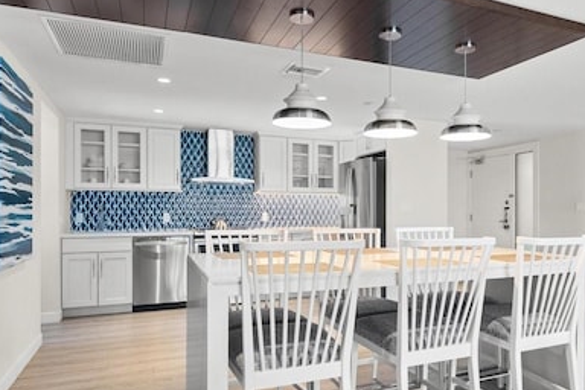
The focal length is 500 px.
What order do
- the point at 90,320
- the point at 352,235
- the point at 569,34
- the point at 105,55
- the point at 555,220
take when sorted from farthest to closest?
the point at 555,220
the point at 90,320
the point at 352,235
the point at 105,55
the point at 569,34

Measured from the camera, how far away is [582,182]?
5926 millimetres

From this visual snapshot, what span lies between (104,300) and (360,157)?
10.8ft

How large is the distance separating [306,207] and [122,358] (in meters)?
3.50

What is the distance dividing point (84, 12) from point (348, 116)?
312cm

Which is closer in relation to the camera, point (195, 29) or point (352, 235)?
point (195, 29)

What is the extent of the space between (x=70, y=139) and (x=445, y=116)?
161 inches

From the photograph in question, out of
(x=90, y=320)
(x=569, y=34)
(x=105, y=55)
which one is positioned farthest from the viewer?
(x=90, y=320)

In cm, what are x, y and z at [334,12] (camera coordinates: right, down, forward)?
(22, -90, 250)

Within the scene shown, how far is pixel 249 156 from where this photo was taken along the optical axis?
21.8 feet

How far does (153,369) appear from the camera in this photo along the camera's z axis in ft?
12.1

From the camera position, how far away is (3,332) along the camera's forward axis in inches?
131

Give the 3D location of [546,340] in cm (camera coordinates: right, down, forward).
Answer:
(129, 74, 238)

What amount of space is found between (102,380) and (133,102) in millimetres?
2577

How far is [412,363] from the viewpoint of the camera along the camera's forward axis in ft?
7.09

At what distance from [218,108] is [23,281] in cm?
227

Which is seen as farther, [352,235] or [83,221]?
[83,221]

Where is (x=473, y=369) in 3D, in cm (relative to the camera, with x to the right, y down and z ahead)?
(85, 82, 224)

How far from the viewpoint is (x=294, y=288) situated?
80.1 inches

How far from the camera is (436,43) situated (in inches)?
113

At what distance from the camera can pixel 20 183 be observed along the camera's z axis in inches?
136

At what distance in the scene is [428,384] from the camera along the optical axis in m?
2.60

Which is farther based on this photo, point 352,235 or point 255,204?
point 255,204
